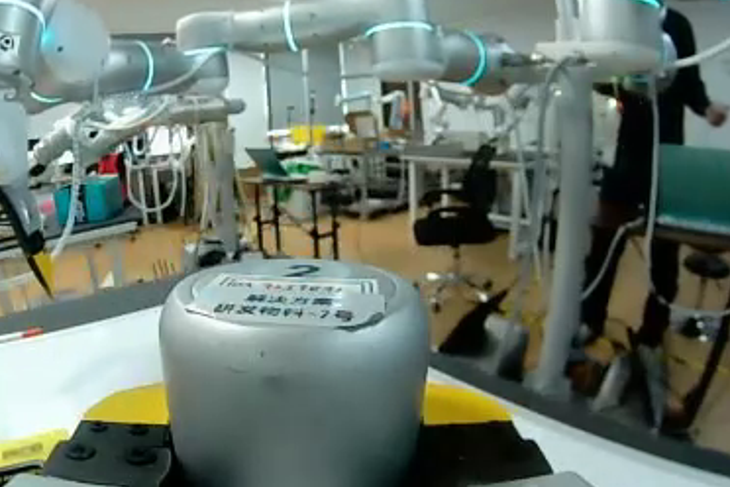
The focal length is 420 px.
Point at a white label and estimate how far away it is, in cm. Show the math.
Location: (244, 299)
Edges: (195, 298), (383, 304)
Apparent size = sqrt((383 - 195)**2 + (304 - 298)**2) = 188 px
Real size ~ 3.3 cm
Depth = focal length * real size / apparent size = 420 * 3.3 / 188 = 7.4 cm
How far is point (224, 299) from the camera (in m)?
0.070
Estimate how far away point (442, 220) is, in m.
2.243
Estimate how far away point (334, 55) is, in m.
5.237
